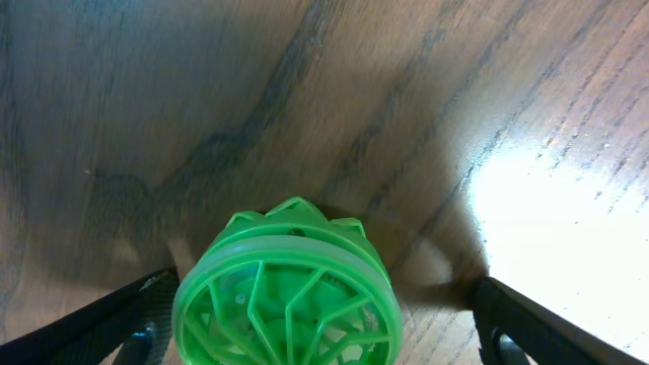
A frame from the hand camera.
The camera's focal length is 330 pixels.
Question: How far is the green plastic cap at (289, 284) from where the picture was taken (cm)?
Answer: 6.7 centimetres

